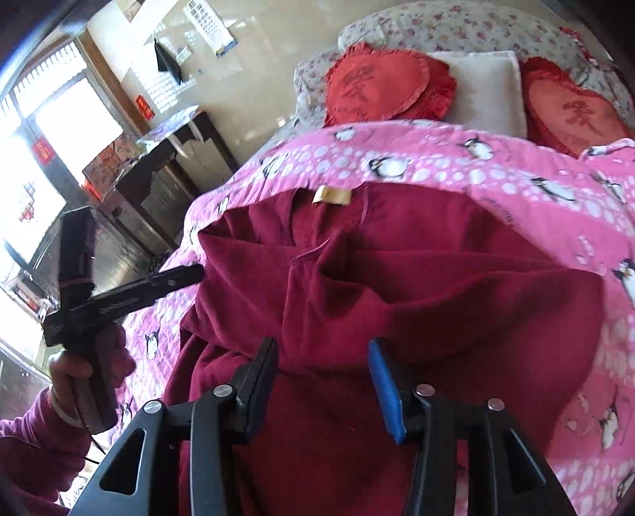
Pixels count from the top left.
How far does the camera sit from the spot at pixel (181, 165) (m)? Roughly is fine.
Close to 1.90 meters.
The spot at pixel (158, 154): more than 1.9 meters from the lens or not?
No.
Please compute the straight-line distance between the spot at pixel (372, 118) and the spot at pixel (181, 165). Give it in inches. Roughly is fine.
The distance is about 85 inches.
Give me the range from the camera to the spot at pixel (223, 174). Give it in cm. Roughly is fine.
Close to 177 centimeters.
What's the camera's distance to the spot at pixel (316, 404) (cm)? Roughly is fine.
The depth is 16 centimeters.
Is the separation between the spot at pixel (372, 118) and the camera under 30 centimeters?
No.
